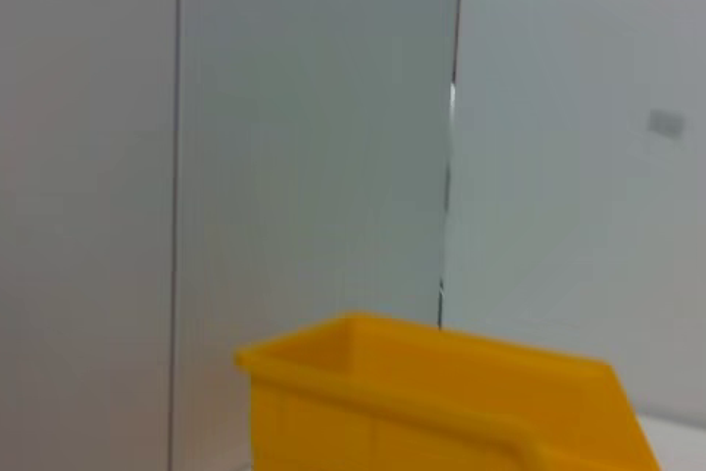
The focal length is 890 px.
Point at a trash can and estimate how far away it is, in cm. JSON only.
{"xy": [445, 435], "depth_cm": 46.5}
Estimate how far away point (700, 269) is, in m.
0.797
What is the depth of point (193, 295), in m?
0.596
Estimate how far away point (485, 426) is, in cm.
44.9
